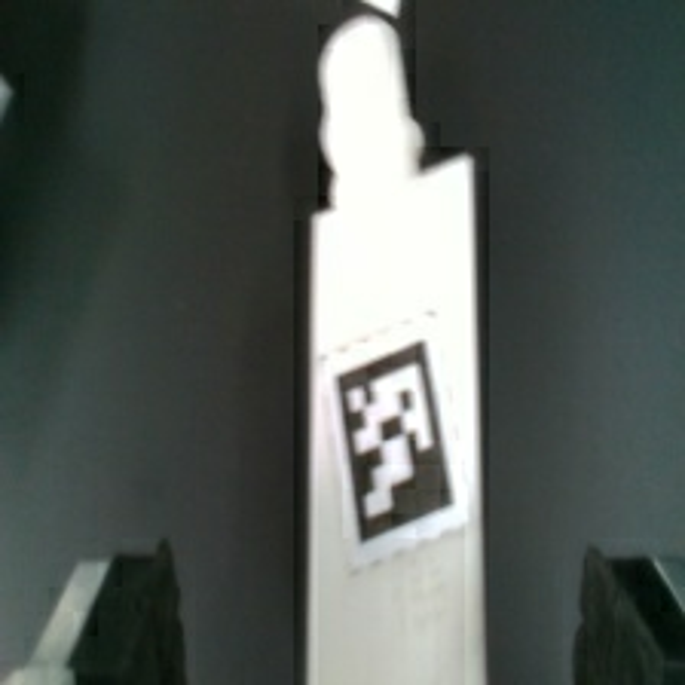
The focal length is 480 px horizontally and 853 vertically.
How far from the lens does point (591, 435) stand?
0.13 metres

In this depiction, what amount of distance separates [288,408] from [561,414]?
0.07m

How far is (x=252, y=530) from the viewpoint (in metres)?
0.13

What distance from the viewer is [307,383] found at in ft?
0.44

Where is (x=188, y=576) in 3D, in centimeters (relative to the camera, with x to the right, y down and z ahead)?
(-4.2, 3.6, 12.8)

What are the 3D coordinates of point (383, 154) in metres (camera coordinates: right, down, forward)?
(0.008, -0.024, 0.111)

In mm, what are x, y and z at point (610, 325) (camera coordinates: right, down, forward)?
(74, -2, 137)

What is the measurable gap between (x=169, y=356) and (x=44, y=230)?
0.04 meters

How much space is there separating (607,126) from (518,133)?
27mm

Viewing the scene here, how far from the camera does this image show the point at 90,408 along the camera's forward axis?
0.431 feet

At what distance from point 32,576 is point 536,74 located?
0.16 m

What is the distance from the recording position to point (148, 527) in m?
0.13

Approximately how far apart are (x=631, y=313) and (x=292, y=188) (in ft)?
0.32

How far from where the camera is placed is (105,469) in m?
0.13

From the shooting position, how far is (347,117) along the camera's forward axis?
114 millimetres

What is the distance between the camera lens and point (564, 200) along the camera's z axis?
0.461ft

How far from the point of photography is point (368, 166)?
0.11 metres

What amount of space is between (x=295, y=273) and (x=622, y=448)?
0.10 metres

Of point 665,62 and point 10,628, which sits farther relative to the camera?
point 665,62
